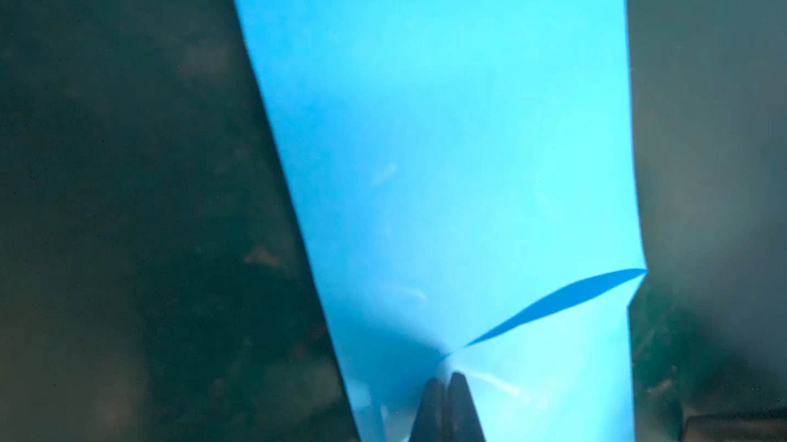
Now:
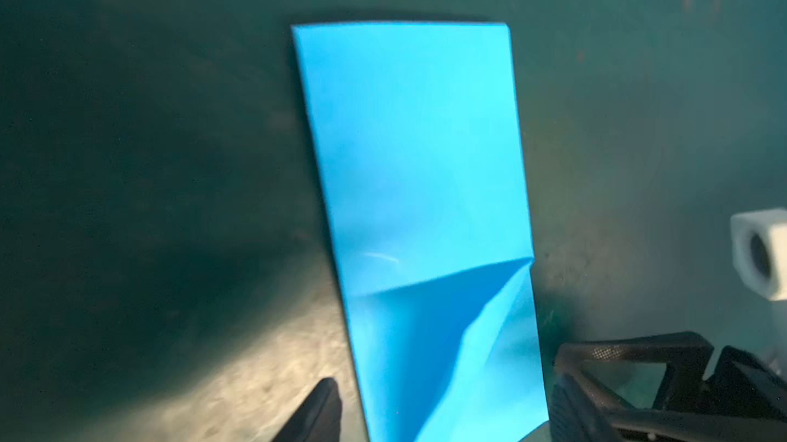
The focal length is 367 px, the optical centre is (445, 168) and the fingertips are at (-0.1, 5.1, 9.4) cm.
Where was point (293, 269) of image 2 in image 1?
[253, 311]
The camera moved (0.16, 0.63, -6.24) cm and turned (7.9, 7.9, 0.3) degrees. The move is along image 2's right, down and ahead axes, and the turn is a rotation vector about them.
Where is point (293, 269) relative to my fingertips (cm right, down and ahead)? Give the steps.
In image 1: (253, 311)
Lens distortion: small
Without the rotation = (253, 311) rotated by (-7.9, -7.9, -0.3) degrees = (167, 391)
Disparity in x = 167 − 293 = -126 px
Pixels from centre = 167 − 445 = -278 px
Depth = (focal length × move right − pixels from centre × move ahead) / disparity = (367 × 0.16 − (-278) × (-6.24)) / (-126) = (58.72 − 1734.72) / (-126) = -1676 / (-126) = 13.3 cm
Right of the camera ≈ -5.5 cm
Down from the camera ≈ 3.4 cm
Offset = (right, down, depth) − fingertips = (-5.5, 3.4, 13.3) − (-0.1, 5.1, 9.4) = (-5.4, -1.7, 3.9) cm
Is that point where the fingertips would close? no
